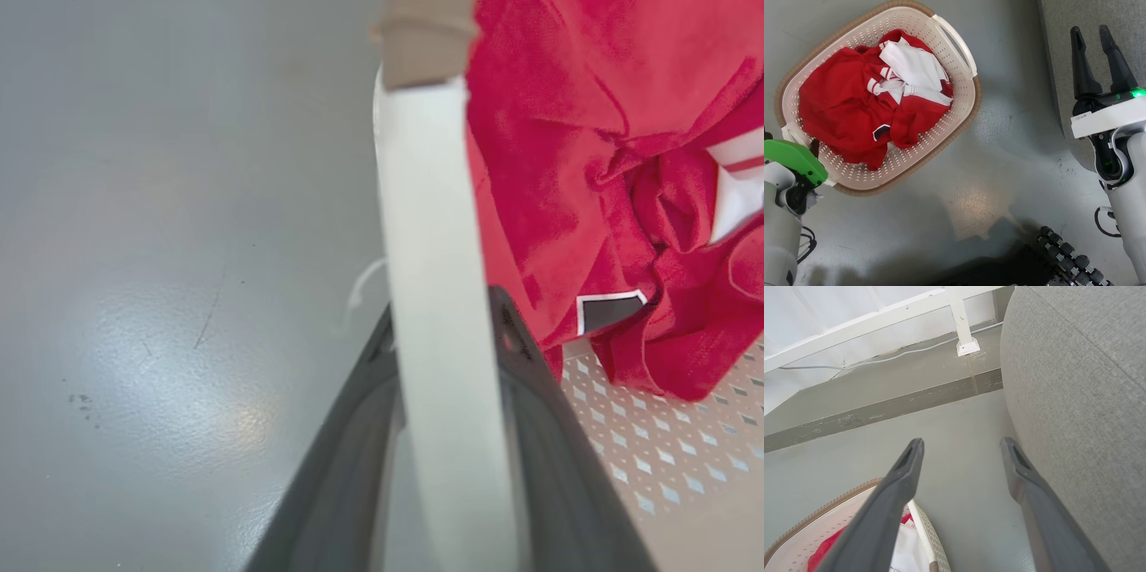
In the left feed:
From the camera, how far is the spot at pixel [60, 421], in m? approximately 0.201 m
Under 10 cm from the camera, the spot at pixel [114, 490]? no
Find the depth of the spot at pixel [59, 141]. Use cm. approximately 16.2 cm
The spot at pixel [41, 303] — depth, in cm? approximately 18.1 cm
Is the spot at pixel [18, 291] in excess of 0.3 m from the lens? no
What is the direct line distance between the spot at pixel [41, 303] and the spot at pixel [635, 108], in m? approximately 0.219 m
